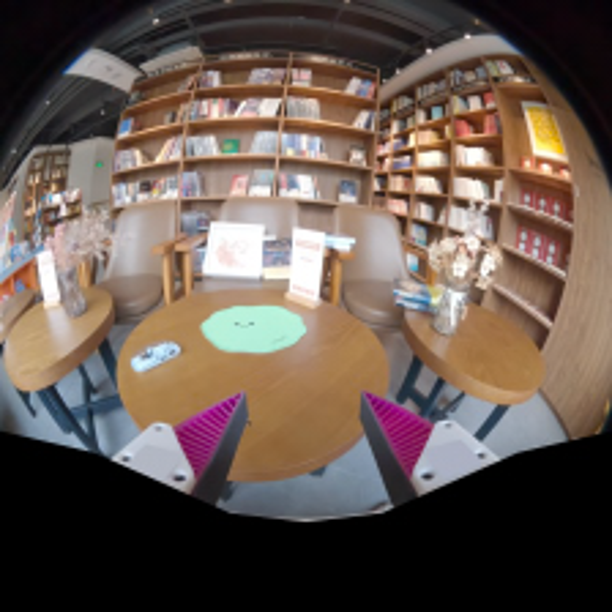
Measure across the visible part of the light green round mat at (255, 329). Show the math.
Physical size ≈ 25.2 cm
Opposite edges: (200, 329), (304, 329)
Apparent size = 304 − 200 = 104 px
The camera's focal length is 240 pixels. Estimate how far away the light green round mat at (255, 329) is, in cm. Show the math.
Distance = focal length × physical size ÷ apparent size = 240 × 25.2 ÷ 104 = 58.2 cm
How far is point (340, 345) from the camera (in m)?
0.534
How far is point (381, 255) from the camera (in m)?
1.343
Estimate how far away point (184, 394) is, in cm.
34.5
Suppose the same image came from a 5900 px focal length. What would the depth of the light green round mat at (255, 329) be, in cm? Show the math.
Distance = focal length × physical size ÷ apparent size = 5900 × 25.2 ÷ 104 = 1429.6 cm
